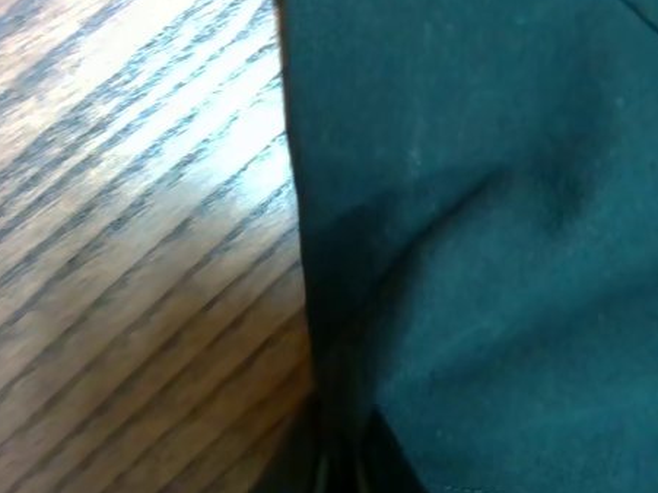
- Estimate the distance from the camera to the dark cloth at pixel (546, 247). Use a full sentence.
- The image puts the dark cloth at pixel (546, 247) at a depth of 0.106 meters.
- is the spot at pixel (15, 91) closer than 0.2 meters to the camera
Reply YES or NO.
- YES
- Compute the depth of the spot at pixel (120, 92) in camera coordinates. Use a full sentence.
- Looking through the camera, the spot at pixel (120, 92) is about 0.098 meters away.
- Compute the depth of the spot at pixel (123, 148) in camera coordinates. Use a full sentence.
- The distance between the lens and the spot at pixel (123, 148) is 0.098 meters.
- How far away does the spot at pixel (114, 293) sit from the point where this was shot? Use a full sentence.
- Along the camera's viewing axis, the spot at pixel (114, 293) is 0.098 meters out.
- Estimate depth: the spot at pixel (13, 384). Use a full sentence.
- The spot at pixel (13, 384) is at a depth of 0.095 meters.
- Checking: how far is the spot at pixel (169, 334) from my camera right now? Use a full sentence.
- The image puts the spot at pixel (169, 334) at a depth of 0.099 meters.
